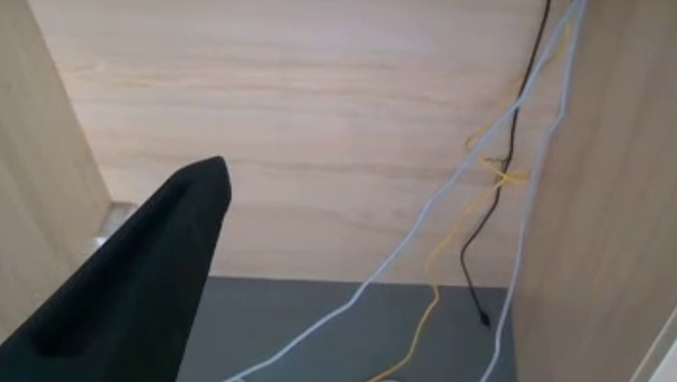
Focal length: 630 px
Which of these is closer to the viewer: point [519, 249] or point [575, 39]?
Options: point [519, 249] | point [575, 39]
point [575, 39]
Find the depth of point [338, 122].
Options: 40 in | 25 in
40 in
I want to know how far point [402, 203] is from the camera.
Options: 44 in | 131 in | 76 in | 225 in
44 in
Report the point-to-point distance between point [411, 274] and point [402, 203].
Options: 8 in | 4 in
8 in
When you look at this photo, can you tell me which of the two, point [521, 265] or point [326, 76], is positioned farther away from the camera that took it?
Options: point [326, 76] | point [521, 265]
point [521, 265]
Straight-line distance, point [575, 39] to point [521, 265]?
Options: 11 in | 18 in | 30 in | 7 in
18 in
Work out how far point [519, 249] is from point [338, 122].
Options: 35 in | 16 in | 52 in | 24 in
16 in
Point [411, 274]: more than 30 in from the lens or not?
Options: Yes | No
Yes
